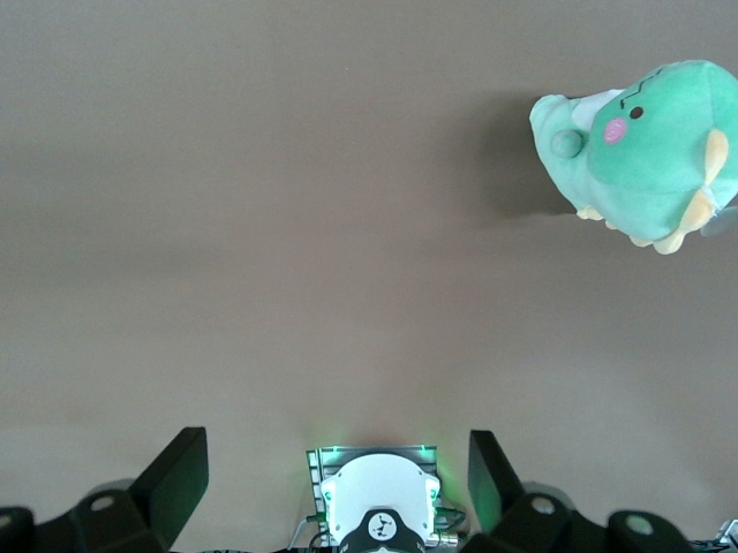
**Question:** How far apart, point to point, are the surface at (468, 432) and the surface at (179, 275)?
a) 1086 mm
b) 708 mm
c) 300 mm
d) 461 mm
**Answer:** d) 461 mm

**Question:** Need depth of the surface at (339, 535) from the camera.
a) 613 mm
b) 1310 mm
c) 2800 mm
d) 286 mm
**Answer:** a) 613 mm

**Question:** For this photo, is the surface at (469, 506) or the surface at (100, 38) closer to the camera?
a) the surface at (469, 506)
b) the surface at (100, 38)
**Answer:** b) the surface at (100, 38)

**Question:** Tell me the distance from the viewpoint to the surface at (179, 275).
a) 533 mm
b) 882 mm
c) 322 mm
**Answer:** a) 533 mm

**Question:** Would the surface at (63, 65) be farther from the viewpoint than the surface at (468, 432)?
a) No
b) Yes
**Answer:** a) No

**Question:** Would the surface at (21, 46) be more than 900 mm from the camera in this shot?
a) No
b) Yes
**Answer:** a) No

